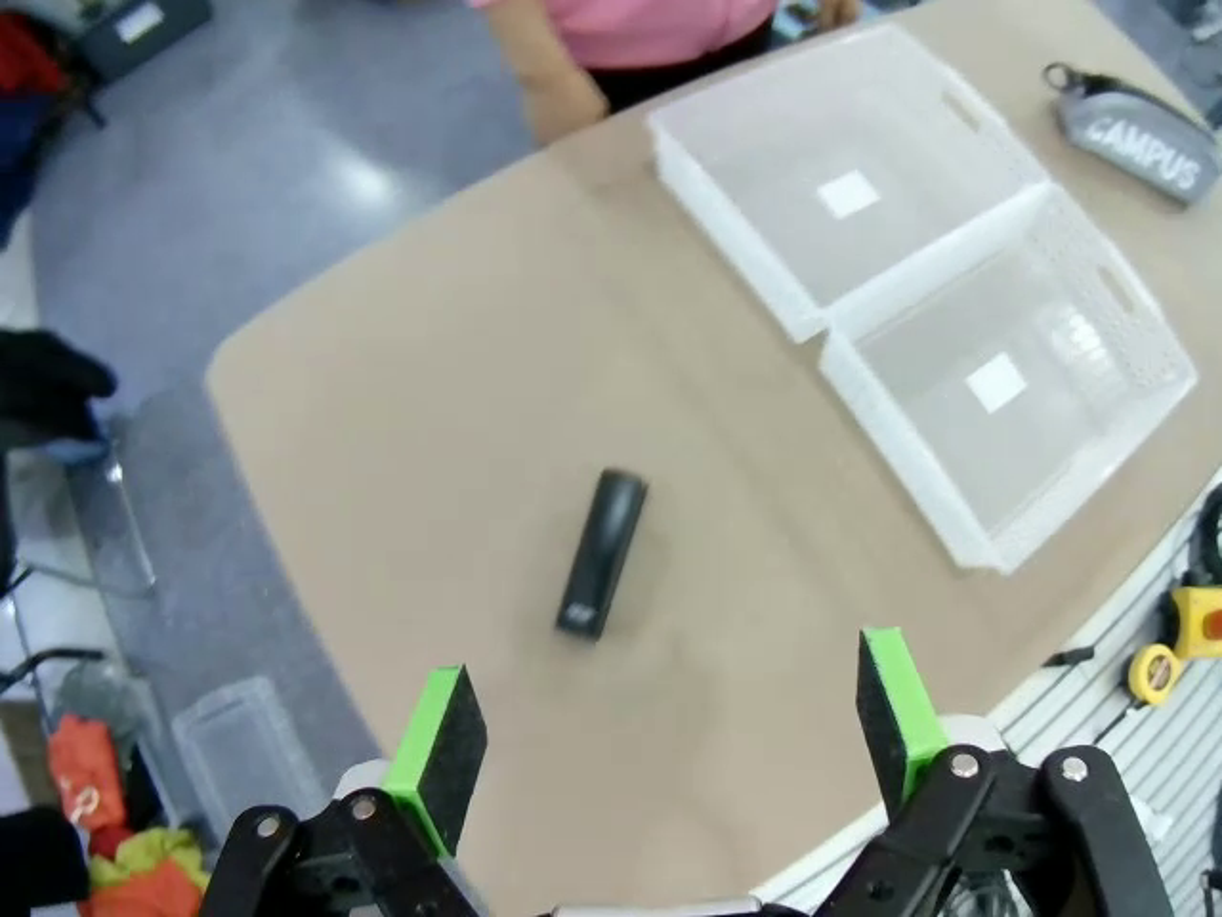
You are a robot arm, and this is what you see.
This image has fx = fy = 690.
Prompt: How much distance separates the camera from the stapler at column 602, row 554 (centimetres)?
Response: about 44.7 cm

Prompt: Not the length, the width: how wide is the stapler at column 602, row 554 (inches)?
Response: about 1.3 in

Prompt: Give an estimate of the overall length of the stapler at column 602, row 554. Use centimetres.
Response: about 11.1 cm

